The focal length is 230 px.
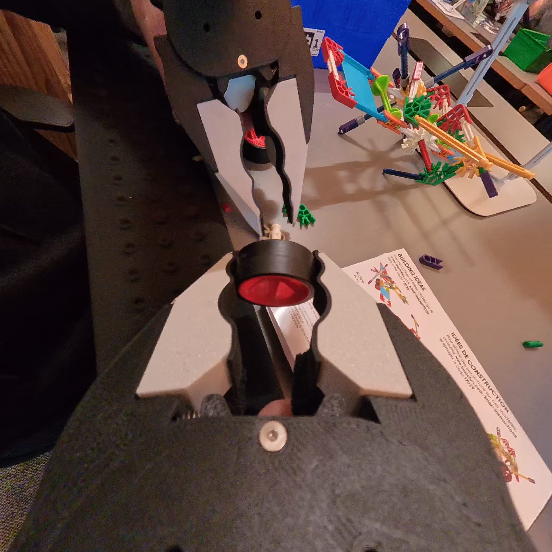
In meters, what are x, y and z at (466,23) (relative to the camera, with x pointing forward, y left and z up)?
(1.476, -1.214, 1.610)

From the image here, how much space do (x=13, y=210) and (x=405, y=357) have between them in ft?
0.879

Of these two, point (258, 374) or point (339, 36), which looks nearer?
point (258, 374)

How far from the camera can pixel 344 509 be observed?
40 mm

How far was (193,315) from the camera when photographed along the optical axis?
0.279 feet

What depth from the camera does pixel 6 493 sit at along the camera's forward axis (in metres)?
0.663

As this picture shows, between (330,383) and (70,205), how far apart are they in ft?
0.887

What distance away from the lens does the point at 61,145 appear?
2.031 ft

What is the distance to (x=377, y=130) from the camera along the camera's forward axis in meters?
0.338

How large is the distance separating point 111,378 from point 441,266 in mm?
286

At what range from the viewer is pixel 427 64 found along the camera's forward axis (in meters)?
0.493

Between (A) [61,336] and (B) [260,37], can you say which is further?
(A) [61,336]

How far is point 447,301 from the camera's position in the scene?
0.231 m

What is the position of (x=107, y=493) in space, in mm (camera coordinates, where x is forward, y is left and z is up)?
(41, 30, -39)

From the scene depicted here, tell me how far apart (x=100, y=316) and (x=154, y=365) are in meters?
0.105

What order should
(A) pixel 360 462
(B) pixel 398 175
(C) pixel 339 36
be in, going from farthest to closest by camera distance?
(C) pixel 339 36, (B) pixel 398 175, (A) pixel 360 462

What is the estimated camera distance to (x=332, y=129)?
1.031 feet

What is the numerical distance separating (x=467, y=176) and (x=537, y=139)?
291 millimetres

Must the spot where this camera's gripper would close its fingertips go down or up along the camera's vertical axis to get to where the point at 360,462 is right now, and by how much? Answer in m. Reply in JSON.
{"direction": "down", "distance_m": 0.052}

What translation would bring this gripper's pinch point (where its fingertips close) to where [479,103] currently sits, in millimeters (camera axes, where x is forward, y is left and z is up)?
(313, -409, 333)

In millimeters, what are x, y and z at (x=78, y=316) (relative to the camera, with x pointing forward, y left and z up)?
(226, 192, -39)

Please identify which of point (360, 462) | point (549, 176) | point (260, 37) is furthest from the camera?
point (549, 176)

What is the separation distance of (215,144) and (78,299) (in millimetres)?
193

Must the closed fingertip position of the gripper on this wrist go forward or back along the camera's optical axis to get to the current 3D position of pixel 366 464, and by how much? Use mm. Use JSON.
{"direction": "back", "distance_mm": 107}

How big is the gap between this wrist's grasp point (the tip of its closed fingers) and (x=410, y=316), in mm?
128

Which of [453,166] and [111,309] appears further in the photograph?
[453,166]

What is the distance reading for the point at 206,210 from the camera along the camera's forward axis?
7.49 inches
